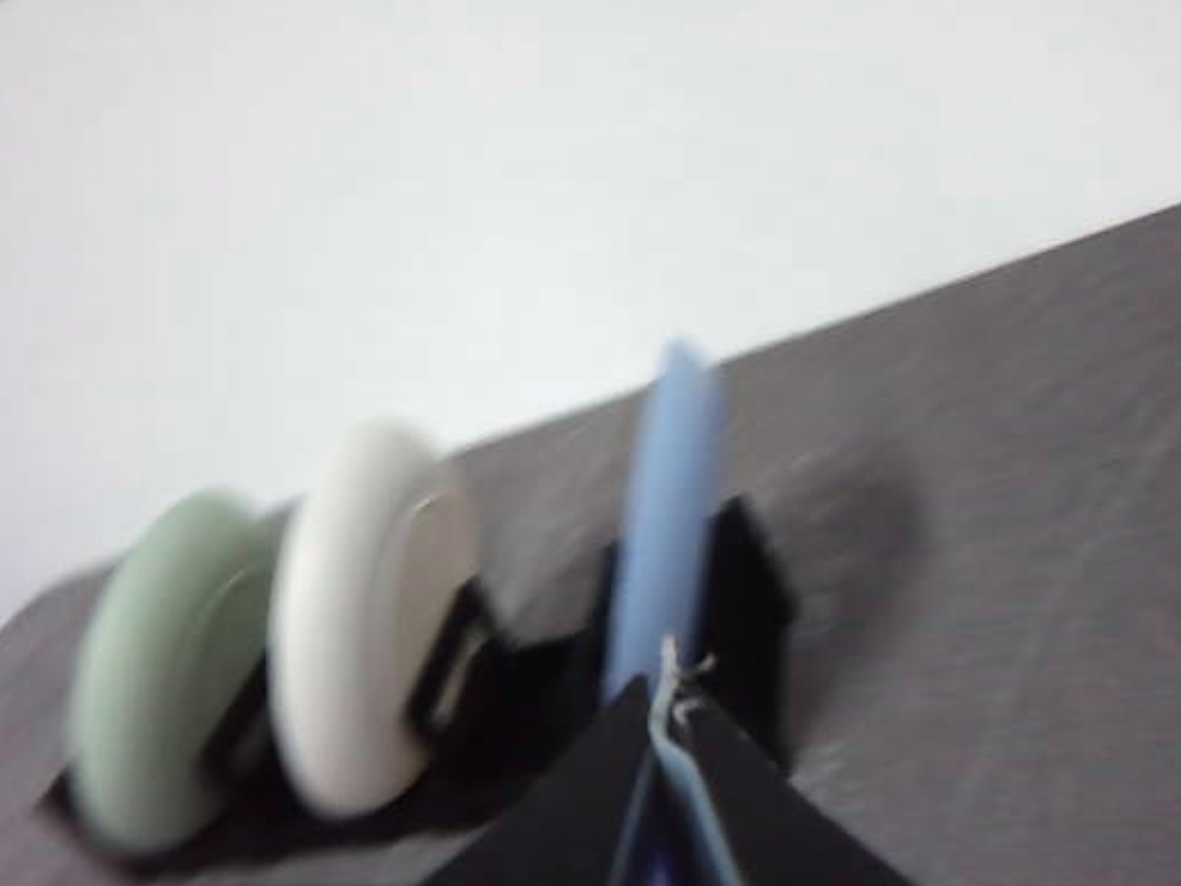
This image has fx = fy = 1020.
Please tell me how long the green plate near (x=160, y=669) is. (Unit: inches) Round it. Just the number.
7
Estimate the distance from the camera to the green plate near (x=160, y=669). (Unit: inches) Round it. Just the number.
19
